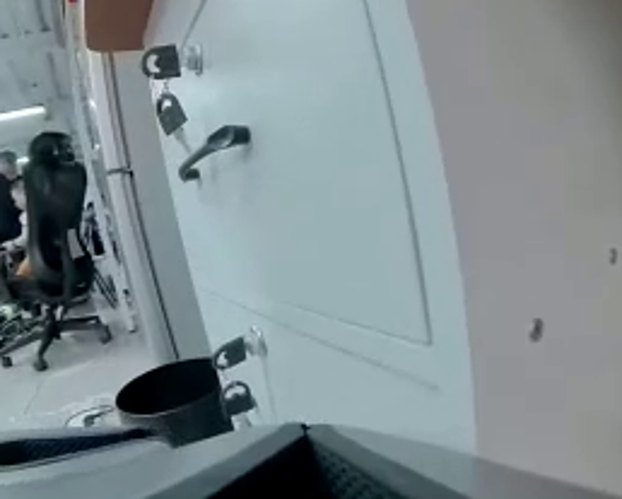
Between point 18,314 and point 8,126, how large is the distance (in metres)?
3.184

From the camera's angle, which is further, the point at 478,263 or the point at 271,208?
the point at 271,208

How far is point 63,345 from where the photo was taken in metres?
1.863

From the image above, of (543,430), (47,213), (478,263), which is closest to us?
(478,263)

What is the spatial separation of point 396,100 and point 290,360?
0.480 ft

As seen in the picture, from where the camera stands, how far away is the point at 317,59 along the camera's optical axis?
0.114m

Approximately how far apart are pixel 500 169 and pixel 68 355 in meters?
2.150

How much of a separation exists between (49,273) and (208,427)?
60.25 inches

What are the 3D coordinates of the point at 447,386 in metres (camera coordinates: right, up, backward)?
(0.040, -0.040, -0.099)

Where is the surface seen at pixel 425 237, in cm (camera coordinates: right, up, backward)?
(3.0, 0.3, -9.4)

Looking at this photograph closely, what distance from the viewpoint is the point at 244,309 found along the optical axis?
238mm

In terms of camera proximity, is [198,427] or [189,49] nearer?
[189,49]

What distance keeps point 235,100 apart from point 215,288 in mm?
160

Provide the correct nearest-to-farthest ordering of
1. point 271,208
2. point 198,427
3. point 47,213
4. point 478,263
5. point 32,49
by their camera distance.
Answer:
point 478,263 → point 271,208 → point 198,427 → point 47,213 → point 32,49

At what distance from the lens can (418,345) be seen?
10.6 cm

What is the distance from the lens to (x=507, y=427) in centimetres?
10.1

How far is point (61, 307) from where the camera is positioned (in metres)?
1.855

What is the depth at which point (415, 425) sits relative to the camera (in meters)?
0.115

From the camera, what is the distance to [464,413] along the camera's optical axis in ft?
0.312

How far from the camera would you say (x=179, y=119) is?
8.02 inches

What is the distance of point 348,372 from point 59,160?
2.048m

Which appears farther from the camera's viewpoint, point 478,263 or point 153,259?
point 153,259

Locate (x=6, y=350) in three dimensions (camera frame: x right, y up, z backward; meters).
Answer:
(-1.673, -0.556, -1.604)
